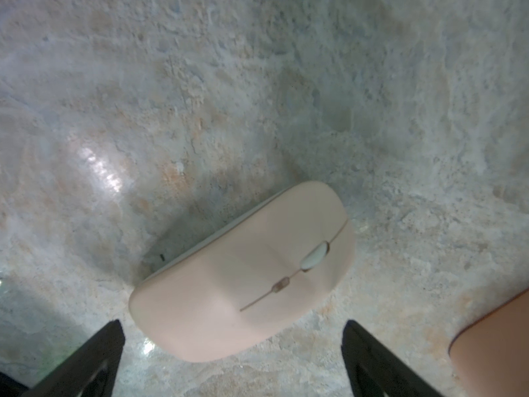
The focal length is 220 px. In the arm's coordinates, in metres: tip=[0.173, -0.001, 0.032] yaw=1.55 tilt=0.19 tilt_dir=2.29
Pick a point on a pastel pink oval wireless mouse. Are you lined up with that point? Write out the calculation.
Pastel pink oval wireless mouse: at (245, 275)
Going straight down, the gripper lands at: (230, 318)
Offset right in the picture: about 0.007 m
Offset up in the picture: about 0.020 m
Picture right, in the arm's axes = (cos(yaw), sin(yaw)) = (cos(1.55), sin(1.55)) = (0.021, 1.000)
Picture up, in the arm's axes = (-sin(yaw), cos(yaw)) = (-1.000, 0.021)
Move = offset right * picture right + offset up * picture up = 0.007 * (0.021, 1.000) + 0.020 * (-1.000, 0.021) = (-0.020, 0.007) m
Target = tip + move = (0.173, -0.001) + (-0.020, 0.007) = (0.153, 0.006) m
Distance to move = sqrt((-0.020)^2 + 0.007^2) = 0.021 m
Lined up (within 0.02 m)? 0.021 >= 0.02, so no
